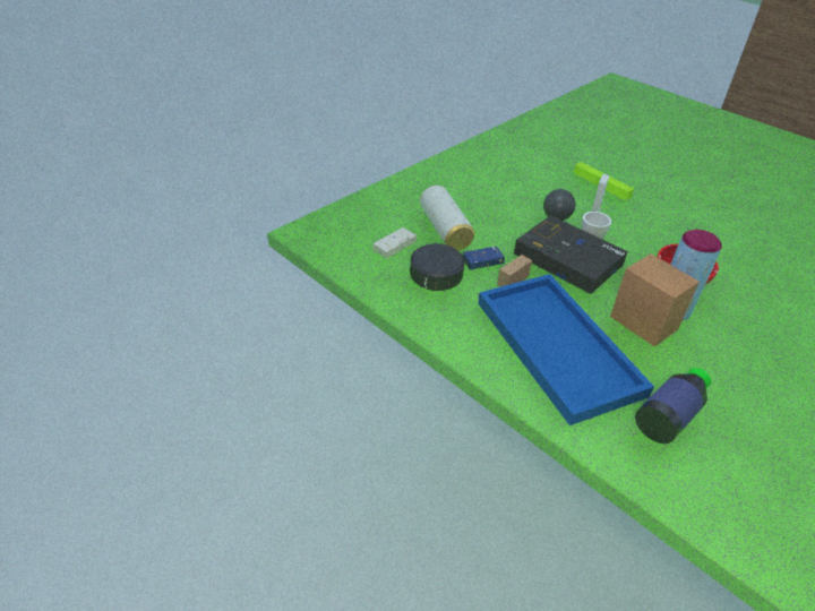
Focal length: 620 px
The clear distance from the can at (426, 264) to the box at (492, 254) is 1.4 centimeters.
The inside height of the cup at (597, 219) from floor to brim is 3.3 centimeters.
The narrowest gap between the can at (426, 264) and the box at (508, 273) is 5.4 centimeters.
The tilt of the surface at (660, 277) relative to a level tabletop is 0°.
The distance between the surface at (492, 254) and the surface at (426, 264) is 12.7 centimeters.
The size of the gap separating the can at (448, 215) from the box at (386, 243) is 3.5 centimeters.
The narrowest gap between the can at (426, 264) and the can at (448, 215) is 1.7 centimeters.
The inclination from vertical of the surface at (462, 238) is 0°.
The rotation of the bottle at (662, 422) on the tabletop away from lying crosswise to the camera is 44°.
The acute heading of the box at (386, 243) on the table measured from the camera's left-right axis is 45°.
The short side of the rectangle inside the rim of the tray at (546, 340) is 10.7 centimeters.
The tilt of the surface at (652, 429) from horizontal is 90°.
